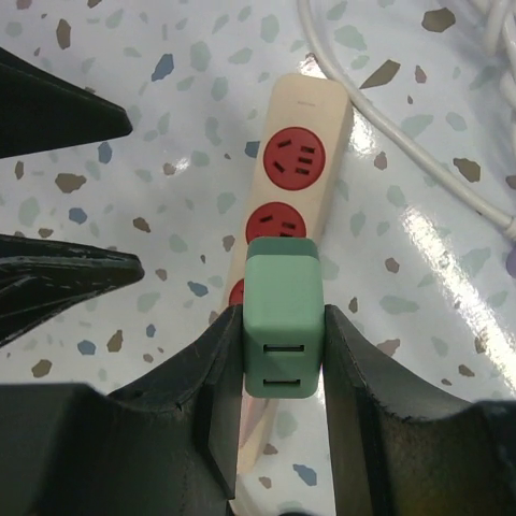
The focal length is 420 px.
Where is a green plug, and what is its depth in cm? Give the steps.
Location: (283, 284)
Edges: (283, 238), (283, 397)
Apparent span = 397 − 238 = 159 px
Actual span ≈ 5.5 cm
Depth = focal length × actual span / apparent span = 420 × 5.5 / 159 = 14.5 cm
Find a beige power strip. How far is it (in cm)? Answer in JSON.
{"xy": [306, 131], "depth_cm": 24.3}
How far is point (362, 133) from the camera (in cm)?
26.6
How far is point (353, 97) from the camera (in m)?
0.262
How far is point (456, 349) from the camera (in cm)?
26.3
